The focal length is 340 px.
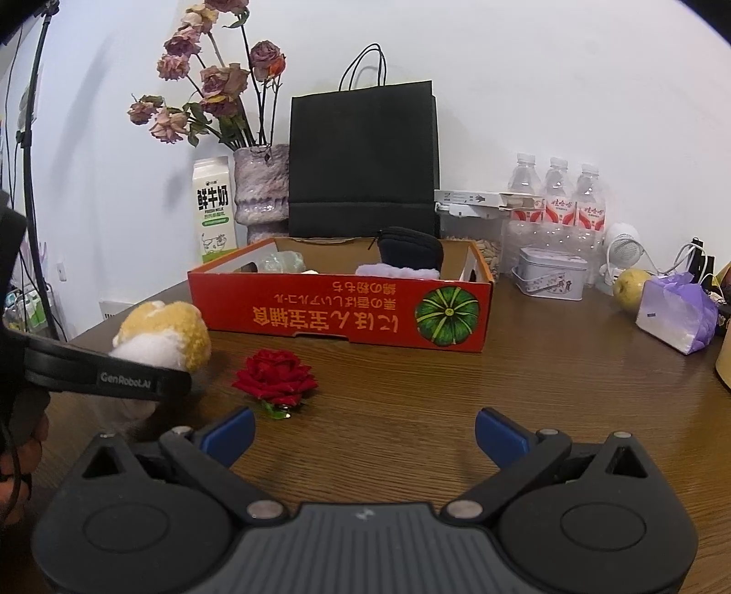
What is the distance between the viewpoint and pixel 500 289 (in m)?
0.499

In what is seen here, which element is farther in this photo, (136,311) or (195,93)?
(195,93)

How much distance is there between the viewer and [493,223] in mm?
480

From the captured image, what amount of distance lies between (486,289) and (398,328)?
0.091 m

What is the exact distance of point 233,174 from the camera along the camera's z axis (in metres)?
0.619

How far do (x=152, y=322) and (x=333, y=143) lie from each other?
421mm

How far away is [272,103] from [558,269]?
0.645 m

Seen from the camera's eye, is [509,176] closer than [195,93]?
Yes

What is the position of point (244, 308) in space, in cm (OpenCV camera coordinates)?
(-13.2, -2.3, 35.0)

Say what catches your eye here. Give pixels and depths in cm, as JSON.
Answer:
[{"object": "brown table", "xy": [503, 388], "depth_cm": 26.2}, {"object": "black pouch", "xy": [411, 249], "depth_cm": 33.8}, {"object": "red cardboard box", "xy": [341, 304], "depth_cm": 32.4}]

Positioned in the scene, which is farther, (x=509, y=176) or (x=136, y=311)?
(x=509, y=176)

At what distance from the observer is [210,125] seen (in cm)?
55.0

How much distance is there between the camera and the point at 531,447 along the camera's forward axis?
0.089 meters

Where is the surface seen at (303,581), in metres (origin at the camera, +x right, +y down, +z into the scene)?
(-0.009, 0.036, 0.038)

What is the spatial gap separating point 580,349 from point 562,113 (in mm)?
451

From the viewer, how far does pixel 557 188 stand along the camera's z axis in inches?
19.47

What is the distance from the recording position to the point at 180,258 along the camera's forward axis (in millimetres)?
829

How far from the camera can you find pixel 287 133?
61.5 centimetres
